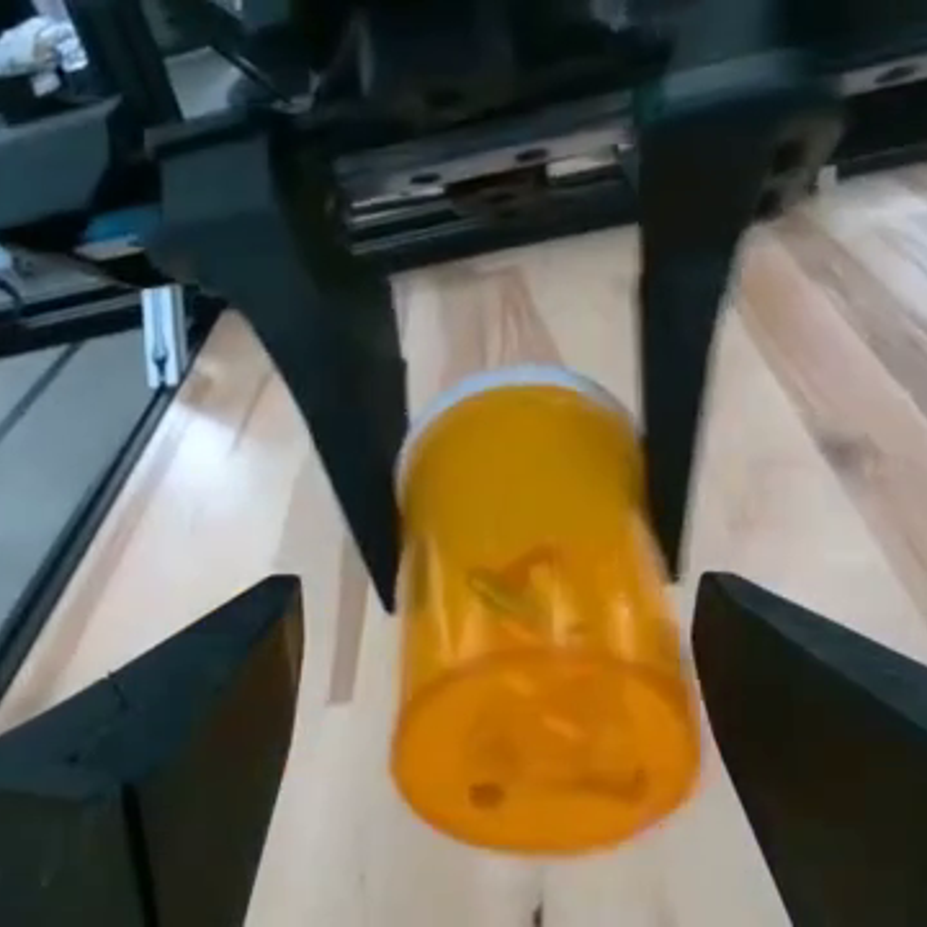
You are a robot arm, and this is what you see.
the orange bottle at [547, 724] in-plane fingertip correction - Right: 0.2 inches / down: 0.5 inches.
